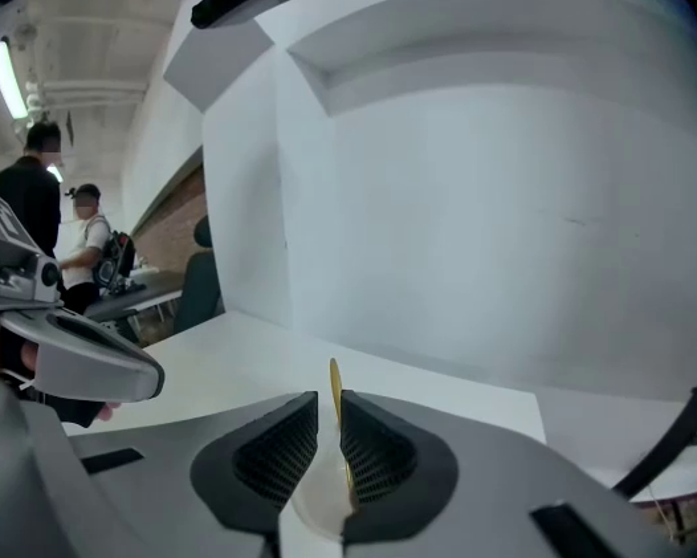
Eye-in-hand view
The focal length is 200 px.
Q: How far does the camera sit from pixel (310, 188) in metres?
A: 0.446 metres
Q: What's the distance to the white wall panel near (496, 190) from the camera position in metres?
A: 0.349 metres
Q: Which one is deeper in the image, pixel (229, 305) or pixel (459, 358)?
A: pixel (229, 305)
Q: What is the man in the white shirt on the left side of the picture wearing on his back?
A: A dark backpack
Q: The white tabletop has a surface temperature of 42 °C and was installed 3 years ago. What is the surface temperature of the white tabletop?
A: The white tabletop's surface temperature is 42 °C.
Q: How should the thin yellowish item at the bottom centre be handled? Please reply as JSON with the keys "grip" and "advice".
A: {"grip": "gentle", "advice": "Hold it lightly but steadily between the jaws and move slowly so it doesn't bend or slip."}
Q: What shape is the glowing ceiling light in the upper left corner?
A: It is a long, narrow strip.
